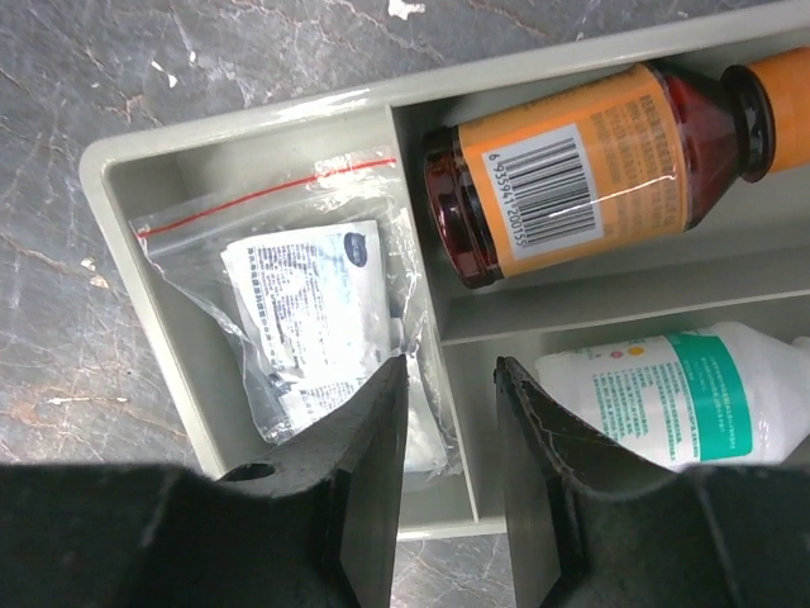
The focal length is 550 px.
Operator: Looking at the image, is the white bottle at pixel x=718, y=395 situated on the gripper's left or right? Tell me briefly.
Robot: My answer: right.
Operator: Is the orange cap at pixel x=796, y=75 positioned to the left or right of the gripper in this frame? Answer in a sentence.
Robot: I'm going with right.
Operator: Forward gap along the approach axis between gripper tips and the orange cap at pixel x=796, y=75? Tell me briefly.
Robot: 40 mm in the pointing direction.
